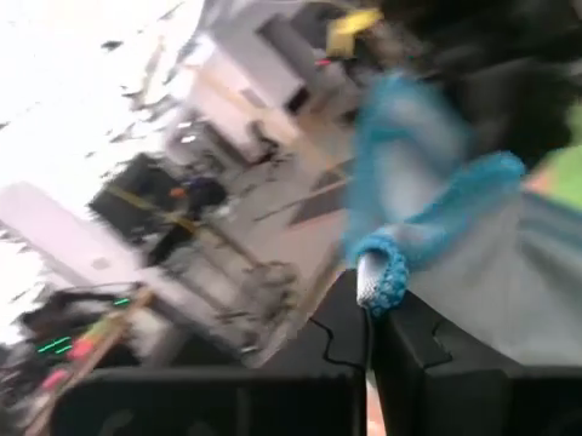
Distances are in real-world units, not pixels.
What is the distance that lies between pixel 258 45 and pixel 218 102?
928 millimetres

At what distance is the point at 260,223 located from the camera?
429.7 centimetres

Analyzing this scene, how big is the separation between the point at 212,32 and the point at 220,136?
1203mm

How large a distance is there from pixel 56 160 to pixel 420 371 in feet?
13.59

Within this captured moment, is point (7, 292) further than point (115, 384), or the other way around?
point (7, 292)

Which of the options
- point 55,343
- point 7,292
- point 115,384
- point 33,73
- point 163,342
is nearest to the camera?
point 115,384

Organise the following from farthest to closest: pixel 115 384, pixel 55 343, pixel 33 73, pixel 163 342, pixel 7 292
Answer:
pixel 33 73
pixel 7 292
pixel 55 343
pixel 163 342
pixel 115 384

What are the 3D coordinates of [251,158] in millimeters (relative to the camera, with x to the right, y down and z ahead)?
(-422, -659, 4402)

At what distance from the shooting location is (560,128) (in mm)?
164

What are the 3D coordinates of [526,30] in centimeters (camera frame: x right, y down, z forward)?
(10.6, -8.4, 16.6)

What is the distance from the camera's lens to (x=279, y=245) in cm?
404.1

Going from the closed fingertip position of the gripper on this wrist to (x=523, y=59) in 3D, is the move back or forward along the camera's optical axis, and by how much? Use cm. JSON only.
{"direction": "forward", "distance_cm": 4.7}

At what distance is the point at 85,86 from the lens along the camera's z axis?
380.8 cm

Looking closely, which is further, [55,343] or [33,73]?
[33,73]

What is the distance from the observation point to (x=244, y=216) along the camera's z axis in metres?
4.25

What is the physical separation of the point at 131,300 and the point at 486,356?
297.6cm

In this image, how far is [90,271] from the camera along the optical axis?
3.46 metres

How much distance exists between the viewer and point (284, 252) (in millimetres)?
3773

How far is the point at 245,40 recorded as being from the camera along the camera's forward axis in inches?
182.08

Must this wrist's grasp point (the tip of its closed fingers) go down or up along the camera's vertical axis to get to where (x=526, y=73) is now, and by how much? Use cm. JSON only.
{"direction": "up", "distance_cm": 7.9}

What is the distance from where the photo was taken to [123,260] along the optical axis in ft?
11.71

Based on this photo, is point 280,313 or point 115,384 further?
point 280,313

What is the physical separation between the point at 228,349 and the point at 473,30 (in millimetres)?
2695

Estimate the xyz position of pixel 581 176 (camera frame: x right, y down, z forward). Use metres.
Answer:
(0.289, -0.042, 0.361)

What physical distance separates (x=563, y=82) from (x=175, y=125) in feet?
14.00

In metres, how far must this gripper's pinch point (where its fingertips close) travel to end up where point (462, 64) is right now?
0.14

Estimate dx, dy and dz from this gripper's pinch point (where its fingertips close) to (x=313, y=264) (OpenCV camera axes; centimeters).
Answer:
(16.2, 34.8, 297.1)
